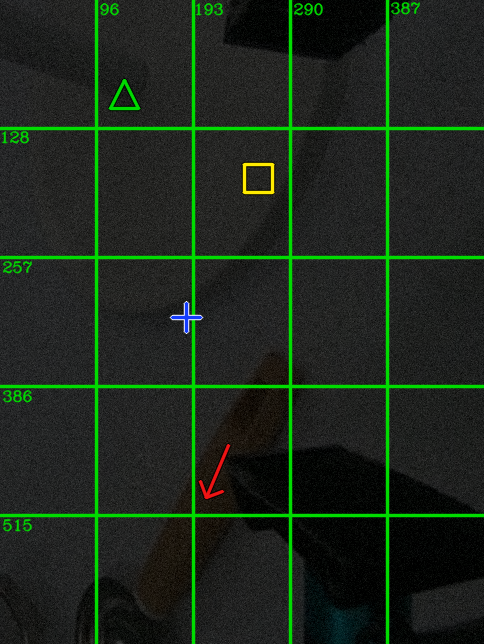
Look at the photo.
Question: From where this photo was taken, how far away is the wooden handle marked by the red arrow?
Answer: Its depth is about 198 mm.

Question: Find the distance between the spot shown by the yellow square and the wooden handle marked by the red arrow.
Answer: Roughly 116 mm.

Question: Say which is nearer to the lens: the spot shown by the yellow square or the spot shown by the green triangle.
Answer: The spot shown by the yellow square.

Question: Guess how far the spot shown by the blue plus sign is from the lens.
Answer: Roughly 231 mm.

